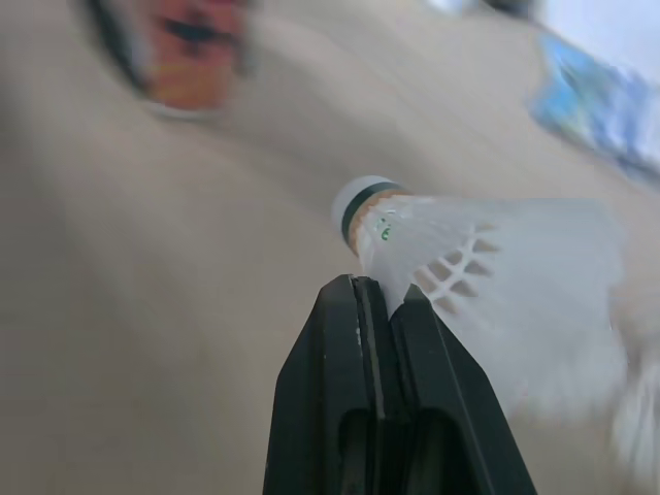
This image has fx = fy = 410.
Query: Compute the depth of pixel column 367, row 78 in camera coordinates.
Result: 0.357 metres.
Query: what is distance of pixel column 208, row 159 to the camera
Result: 0.230 metres.
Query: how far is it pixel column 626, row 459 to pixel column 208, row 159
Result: 0.255 metres.
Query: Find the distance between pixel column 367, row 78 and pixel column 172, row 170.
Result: 0.213 metres.
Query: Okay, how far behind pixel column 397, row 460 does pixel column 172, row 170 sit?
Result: 0.156 metres.
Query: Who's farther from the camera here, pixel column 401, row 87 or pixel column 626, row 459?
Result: Pixel column 401, row 87.
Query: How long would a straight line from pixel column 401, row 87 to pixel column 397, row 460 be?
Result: 0.362 metres.
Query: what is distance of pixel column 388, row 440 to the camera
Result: 0.059 metres.
